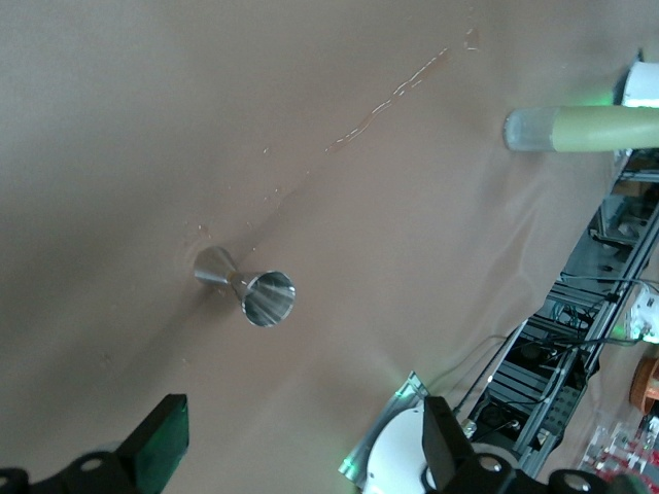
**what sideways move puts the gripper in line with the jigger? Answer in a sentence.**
The left/right displacement of the jigger relative to the tool tip is 4.7 cm to the left.

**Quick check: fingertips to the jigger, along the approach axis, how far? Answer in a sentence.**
Projected onto the approach axis, the distance from the fingertips to the jigger comes to 17.7 cm.

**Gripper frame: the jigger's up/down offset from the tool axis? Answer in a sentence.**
Looking through the wrist camera, the vertical separation between the gripper's forward line and the jigger is 1.2 cm up.

